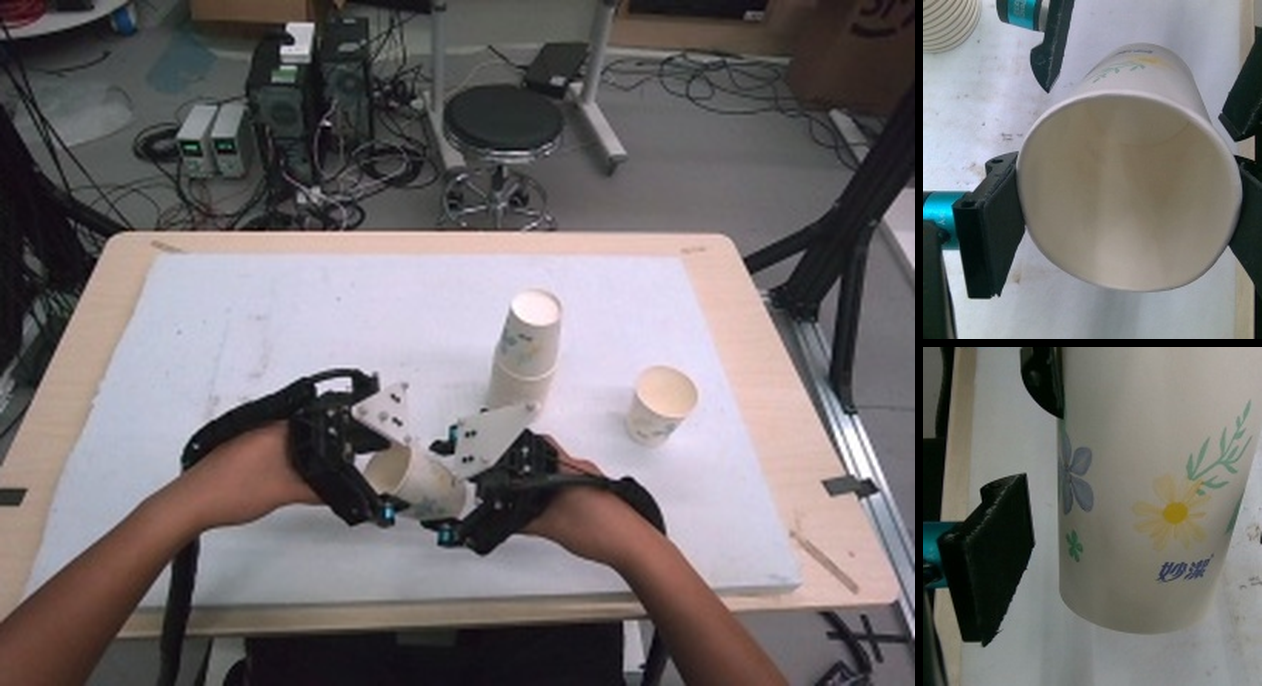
Operator: Estimate how far from the lens the cup at (1149, 443) is. [cm] Leave out the unit.
Robot: 6.9
Operator: Tell me how far into the scene the spot at (979, 663) sits, measured from the camera. [cm] Leave out the unit.
Robot: 16.4
Operator: Please report the distance between the lens and the spot at (1092, 586). [cm] Leave out the unit.
Robot: 8.7
Operator: Farther one, the spot at (1170, 671) or the spot at (1128, 550)?
Robot: spot at (1170, 671)
